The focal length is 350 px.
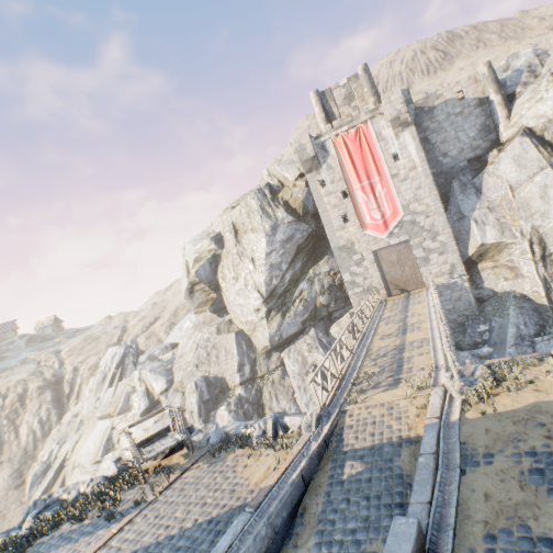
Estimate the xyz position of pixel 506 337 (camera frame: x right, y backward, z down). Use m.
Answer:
(14.88, -21.74, 3.91)

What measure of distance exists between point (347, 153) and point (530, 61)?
15279mm

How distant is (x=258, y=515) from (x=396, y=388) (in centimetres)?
565

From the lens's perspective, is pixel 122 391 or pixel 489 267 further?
pixel 122 391

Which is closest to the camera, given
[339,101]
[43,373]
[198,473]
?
[198,473]

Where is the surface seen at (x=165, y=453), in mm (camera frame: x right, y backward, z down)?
(-3968, -13090, 6389)

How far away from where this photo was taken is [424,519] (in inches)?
229

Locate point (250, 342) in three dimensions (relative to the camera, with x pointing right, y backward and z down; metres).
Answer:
(-2.33, -33.77, 6.28)

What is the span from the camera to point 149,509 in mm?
9925

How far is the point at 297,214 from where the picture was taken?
31610 millimetres

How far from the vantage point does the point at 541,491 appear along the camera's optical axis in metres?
5.59

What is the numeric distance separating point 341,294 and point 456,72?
61522 millimetres

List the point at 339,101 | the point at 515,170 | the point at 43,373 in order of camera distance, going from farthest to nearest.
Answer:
the point at 43,373, the point at 339,101, the point at 515,170

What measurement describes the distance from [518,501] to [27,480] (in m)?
45.3

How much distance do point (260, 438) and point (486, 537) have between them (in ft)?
23.4

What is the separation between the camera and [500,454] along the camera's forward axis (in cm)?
674

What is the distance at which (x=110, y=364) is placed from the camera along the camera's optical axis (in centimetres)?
4261

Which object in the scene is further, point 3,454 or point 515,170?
point 3,454

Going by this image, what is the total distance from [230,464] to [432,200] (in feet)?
74.8

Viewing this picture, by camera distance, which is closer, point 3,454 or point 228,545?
point 228,545

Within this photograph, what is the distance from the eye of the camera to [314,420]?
1074 centimetres

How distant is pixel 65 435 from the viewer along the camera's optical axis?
40227mm

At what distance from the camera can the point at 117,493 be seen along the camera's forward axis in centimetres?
1153
